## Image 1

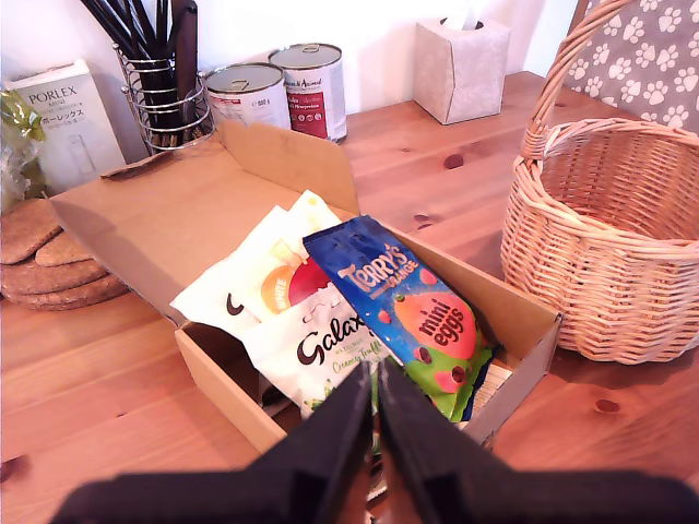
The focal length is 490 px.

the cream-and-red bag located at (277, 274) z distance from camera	0.38 meters
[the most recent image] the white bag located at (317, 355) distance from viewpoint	0.34 meters
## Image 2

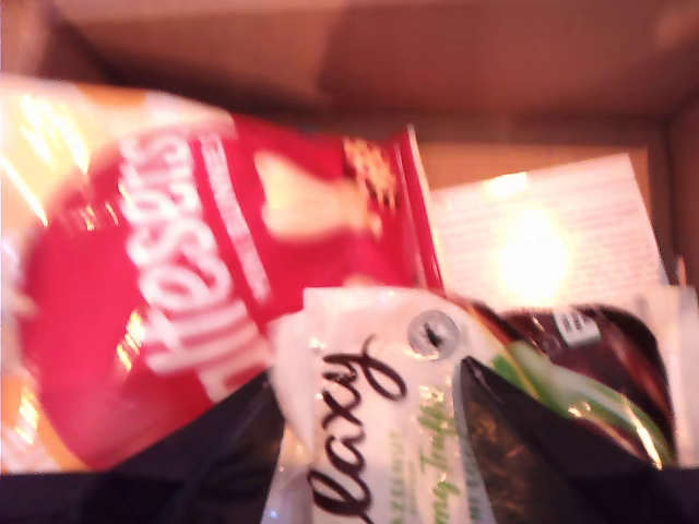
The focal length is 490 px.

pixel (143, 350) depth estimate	0.11 meters
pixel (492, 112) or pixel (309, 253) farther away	pixel (492, 112)
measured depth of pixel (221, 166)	0.13 meters
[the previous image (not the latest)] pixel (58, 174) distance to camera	0.60 meters
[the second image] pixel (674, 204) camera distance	0.17 meters
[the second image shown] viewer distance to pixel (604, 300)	0.16 meters
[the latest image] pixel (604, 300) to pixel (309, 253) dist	0.10 meters
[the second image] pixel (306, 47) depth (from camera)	0.16 meters
